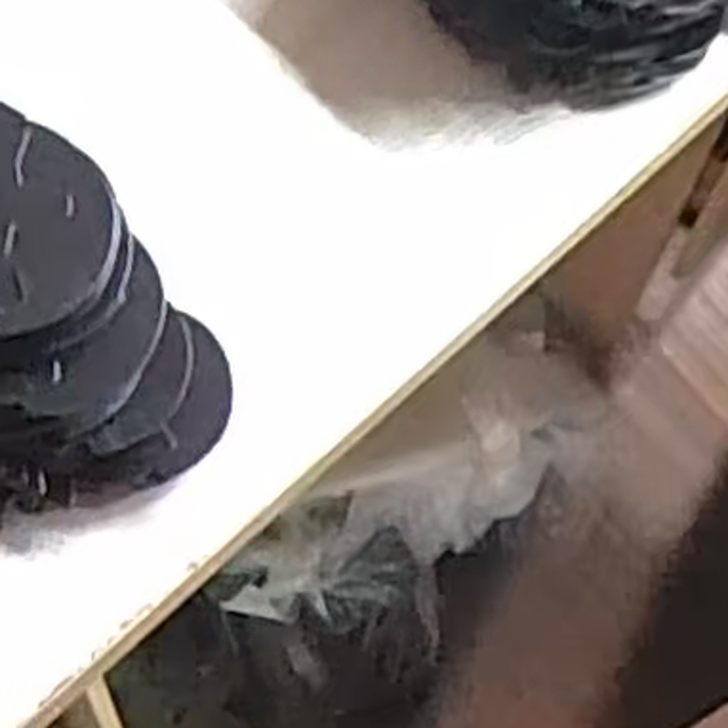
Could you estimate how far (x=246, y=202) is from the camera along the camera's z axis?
100.5cm

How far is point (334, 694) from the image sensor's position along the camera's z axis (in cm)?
116.2

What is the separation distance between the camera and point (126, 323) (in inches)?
18.62

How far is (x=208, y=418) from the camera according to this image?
21.40 inches

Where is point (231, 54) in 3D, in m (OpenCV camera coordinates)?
(-0.092, -0.215, 0.895)

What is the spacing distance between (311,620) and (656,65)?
2.082 ft

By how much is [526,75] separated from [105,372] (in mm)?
304

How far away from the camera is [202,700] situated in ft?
3.75

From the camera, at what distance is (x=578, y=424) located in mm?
1173

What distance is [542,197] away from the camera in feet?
3.54

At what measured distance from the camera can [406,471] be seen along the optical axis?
1089 mm

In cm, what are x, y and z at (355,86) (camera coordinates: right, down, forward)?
(-0.5, -14.4, 67.7)

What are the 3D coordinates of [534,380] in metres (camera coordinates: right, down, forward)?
(0.150, 0.014, 1.183)

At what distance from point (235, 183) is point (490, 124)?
35.5 cm

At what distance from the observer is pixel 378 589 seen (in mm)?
1094

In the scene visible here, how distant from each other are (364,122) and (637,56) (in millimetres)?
137

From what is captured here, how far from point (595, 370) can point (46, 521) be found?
2.454ft
